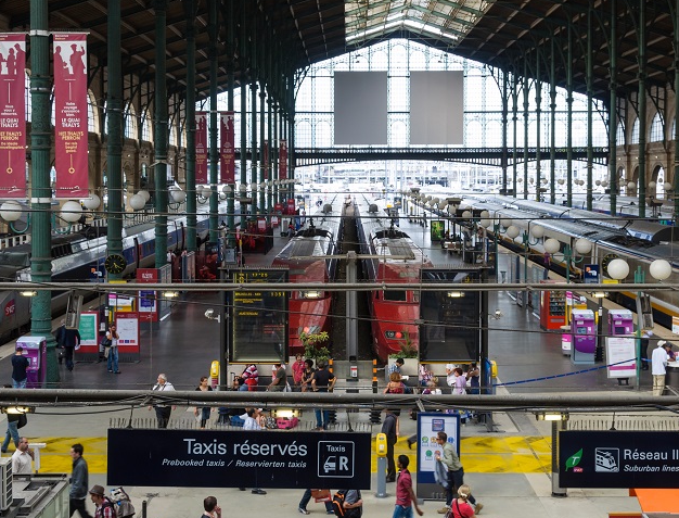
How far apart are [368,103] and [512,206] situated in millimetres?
16388

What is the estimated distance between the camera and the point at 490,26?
69.5 metres

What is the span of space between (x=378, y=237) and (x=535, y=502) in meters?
20.5

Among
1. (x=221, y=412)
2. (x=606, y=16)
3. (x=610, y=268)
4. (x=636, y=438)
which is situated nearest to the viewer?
(x=636, y=438)

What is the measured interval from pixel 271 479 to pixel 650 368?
15.4 meters

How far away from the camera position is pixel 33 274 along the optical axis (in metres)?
20.4

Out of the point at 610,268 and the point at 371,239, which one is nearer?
the point at 610,268

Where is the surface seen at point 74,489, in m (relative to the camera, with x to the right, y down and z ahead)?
(-3.48, 3.01, 13.21)

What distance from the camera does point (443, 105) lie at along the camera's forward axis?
74.5 m

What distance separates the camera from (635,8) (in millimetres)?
46115

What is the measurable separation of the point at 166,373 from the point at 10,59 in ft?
25.8

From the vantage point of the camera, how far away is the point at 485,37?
74361 mm

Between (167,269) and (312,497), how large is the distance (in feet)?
51.6

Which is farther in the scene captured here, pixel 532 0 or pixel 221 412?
pixel 532 0

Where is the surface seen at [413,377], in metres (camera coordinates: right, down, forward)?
(1.49, 2.37, 20.11)

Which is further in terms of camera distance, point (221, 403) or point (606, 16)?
point (606, 16)

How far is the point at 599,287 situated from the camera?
8677 millimetres

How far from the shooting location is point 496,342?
28.0m

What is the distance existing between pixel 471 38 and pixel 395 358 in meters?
59.8

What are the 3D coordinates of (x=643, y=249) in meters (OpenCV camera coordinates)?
(9.85, -0.32, 32.40)

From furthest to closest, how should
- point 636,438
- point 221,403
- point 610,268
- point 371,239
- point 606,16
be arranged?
point 606,16, point 371,239, point 610,268, point 636,438, point 221,403

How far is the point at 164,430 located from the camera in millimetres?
9504

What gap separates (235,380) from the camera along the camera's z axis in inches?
707
